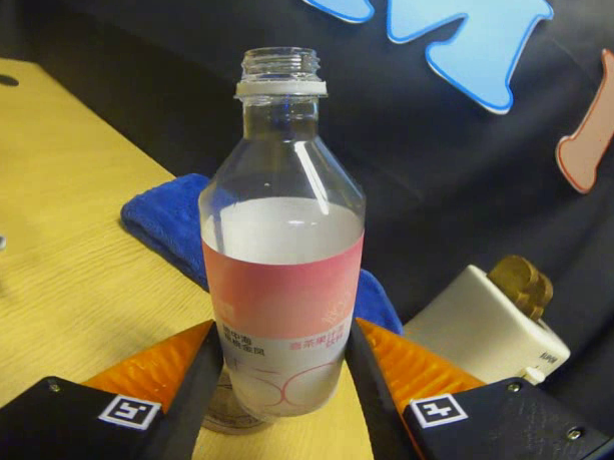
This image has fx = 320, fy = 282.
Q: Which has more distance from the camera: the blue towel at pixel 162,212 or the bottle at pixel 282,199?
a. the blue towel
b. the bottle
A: a. the blue towel
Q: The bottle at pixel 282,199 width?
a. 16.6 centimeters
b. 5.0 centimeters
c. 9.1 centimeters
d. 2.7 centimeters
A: b. 5.0 centimeters
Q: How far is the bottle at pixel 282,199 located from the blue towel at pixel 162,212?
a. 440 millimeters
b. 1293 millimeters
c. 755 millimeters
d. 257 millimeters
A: d. 257 millimeters
